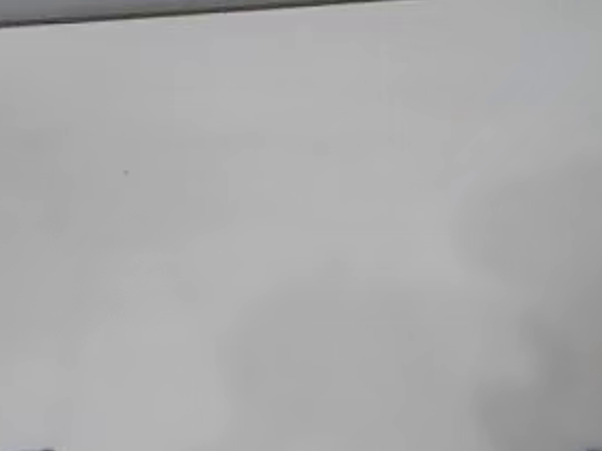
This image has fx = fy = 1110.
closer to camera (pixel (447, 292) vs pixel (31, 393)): Pixel (31, 393).
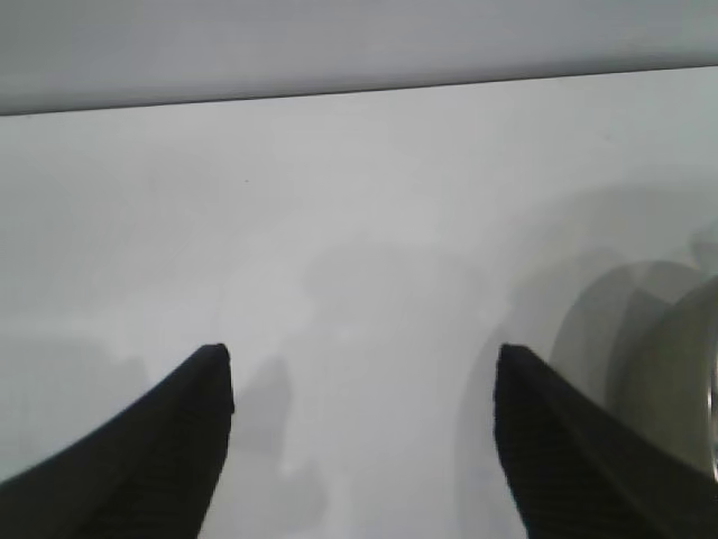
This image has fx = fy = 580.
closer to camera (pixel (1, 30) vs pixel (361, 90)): Pixel (1, 30).
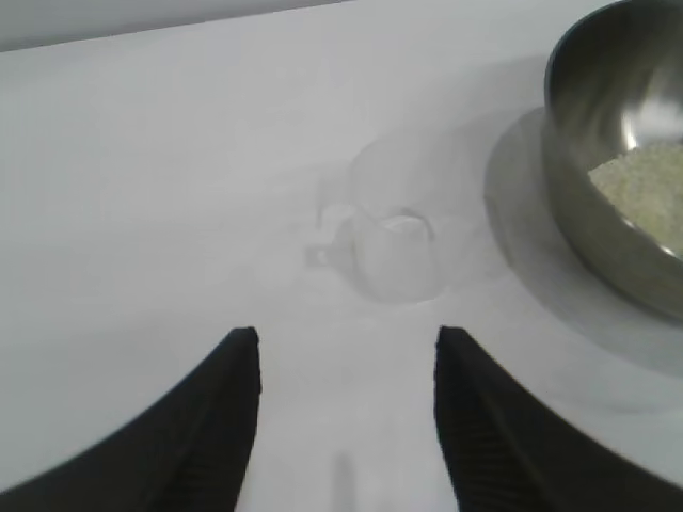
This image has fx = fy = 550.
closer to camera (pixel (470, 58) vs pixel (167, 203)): Pixel (167, 203).
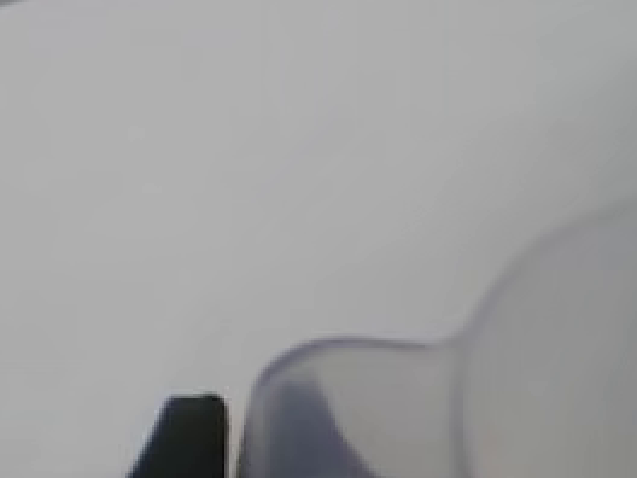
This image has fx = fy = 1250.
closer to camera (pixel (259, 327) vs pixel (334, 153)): Pixel (259, 327).
